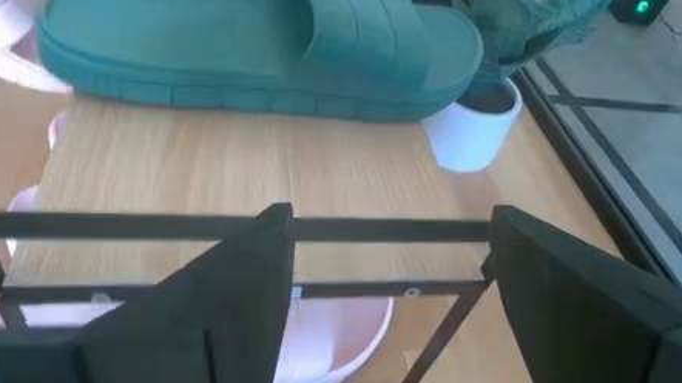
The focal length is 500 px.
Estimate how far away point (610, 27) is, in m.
3.031
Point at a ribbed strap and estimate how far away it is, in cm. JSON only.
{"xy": [366, 31], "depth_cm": 25.6}
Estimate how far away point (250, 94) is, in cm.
26.7
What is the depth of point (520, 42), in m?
0.410
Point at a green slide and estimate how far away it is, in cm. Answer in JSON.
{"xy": [315, 47], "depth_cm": 24.5}
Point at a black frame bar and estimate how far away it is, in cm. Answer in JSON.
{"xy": [96, 226], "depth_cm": 16.8}
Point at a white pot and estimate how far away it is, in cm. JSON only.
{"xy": [466, 132], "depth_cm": 46.8}
